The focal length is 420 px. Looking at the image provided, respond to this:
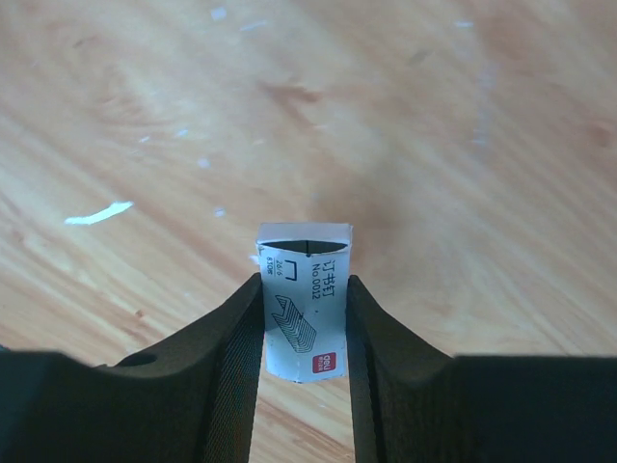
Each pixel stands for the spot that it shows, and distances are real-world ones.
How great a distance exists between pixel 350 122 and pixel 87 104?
0.102 meters

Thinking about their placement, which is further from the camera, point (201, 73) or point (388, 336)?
point (201, 73)

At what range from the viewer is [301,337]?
139 mm

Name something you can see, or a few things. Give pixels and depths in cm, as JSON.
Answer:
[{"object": "small white box", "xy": [306, 298], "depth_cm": 13.3}]

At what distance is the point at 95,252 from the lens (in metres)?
0.193

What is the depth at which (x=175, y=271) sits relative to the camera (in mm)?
192

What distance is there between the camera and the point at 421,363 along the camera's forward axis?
7.4 centimetres

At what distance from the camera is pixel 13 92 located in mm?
165

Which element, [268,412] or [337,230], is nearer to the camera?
[337,230]

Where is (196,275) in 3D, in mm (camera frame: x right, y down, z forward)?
(-51, 20, 192)

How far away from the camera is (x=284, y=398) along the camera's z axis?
0.219 m

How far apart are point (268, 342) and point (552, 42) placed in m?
0.137

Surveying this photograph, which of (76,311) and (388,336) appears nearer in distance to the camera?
(388,336)

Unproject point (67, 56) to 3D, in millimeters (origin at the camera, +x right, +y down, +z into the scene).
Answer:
(-89, -65, 156)

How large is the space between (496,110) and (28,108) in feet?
0.587

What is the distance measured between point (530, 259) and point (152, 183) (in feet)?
0.521

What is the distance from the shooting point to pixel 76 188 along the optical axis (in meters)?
0.180

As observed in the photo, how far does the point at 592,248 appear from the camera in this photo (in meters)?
0.161
